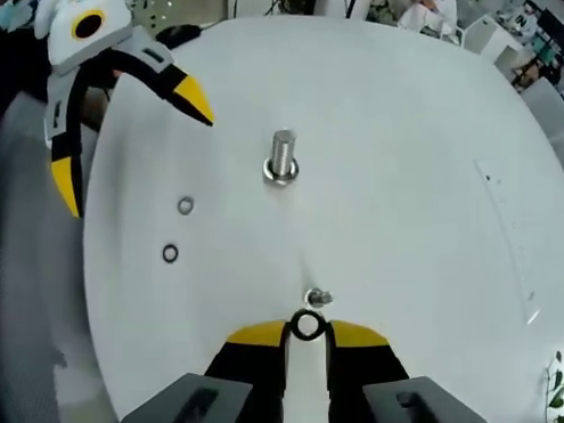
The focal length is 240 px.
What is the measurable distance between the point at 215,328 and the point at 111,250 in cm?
14.5

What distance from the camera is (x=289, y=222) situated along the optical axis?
0.241 meters

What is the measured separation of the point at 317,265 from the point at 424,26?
84.40 inches

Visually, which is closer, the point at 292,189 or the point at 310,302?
the point at 310,302

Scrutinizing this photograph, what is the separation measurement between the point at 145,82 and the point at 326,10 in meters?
2.013

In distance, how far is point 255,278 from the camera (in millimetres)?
218

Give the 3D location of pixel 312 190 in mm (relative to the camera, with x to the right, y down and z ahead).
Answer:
(33, -22, 255)

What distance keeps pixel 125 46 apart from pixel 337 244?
0.280 meters

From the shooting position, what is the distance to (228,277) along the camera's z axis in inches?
8.55

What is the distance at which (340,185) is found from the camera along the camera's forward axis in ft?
0.854

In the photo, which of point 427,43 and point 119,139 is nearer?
point 119,139

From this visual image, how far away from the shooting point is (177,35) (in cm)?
33.9

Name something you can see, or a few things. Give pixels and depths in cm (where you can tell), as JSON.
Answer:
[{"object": "small washer", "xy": [307, 326]}, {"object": "large upright bolt", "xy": [283, 155], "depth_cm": 21.2}, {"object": "small upright bolt", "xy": [318, 298], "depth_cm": 20.5}]

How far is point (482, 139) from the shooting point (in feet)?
1.064

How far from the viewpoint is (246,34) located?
37.7 cm

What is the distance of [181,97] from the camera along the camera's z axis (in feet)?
0.567

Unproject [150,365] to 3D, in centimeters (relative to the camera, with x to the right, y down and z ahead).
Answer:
(-13.3, 15.0, 17.7)

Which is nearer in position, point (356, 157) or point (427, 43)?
point (356, 157)
